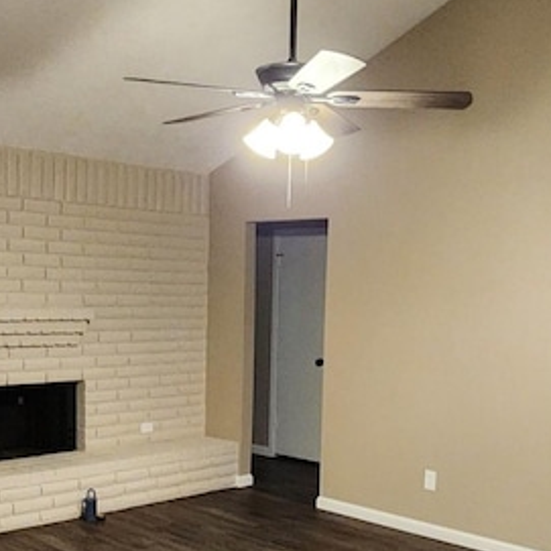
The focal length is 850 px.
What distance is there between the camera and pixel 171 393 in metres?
6.29

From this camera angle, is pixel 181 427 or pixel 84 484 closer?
pixel 84 484

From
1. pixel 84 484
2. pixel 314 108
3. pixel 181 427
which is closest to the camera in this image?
pixel 314 108

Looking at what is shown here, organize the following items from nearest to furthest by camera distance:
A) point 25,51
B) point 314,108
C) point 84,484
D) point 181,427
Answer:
point 314,108
point 25,51
point 84,484
point 181,427

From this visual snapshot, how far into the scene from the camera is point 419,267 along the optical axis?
5.16 meters

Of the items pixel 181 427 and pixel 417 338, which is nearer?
pixel 417 338

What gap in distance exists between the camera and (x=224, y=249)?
250 inches

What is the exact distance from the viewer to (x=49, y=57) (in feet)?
14.8

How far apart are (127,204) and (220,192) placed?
30.4 inches

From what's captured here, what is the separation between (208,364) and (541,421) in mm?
2737

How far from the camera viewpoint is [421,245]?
203 inches

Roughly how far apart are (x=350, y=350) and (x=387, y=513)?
106 centimetres

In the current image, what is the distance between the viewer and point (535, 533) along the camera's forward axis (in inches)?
180

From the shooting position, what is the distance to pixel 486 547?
475cm

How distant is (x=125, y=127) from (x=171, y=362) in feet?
5.85

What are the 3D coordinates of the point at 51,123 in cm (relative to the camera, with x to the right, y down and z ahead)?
(-134, -90, 520)

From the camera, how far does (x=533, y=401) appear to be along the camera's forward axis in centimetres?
463

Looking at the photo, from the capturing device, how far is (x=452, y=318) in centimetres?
499

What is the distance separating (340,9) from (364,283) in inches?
62.9

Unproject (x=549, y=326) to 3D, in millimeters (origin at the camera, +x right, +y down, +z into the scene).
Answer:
(1454, 282, 4594)

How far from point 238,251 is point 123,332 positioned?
3.38ft

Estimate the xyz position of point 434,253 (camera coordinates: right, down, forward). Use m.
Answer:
(0.92, -0.12, 5.10)
